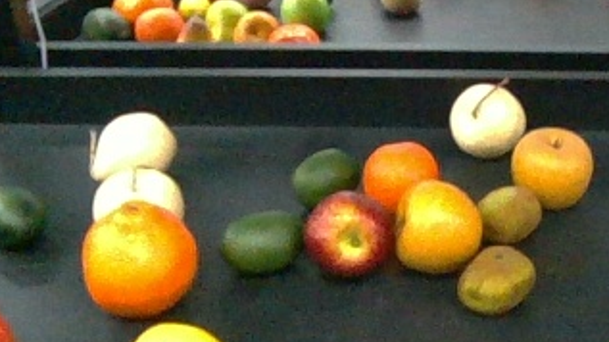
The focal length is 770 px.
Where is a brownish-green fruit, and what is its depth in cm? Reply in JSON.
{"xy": [496, 281], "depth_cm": 69.4}
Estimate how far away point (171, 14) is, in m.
1.55
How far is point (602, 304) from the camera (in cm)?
71.6
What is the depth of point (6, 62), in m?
1.16
